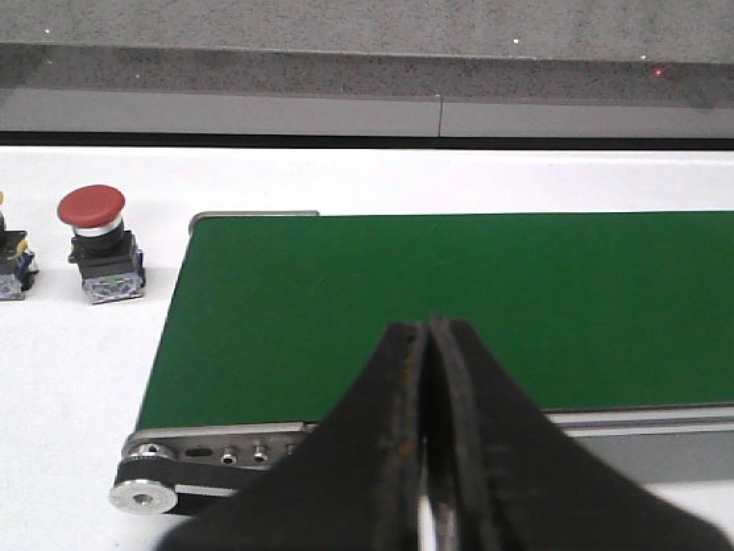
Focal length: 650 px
how far to the red button from the fingertips
[centimeters] Use a full sentence. Measured from the fingertips, the red button is 35.8 centimeters away.
